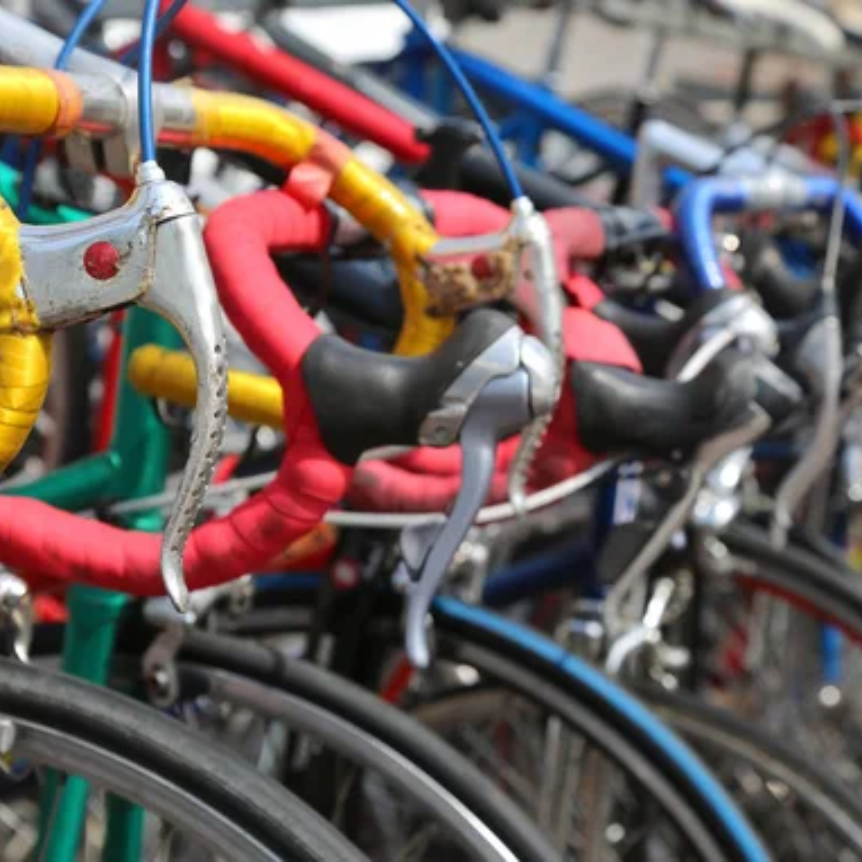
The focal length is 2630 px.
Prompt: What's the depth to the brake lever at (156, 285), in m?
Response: 0.823 meters

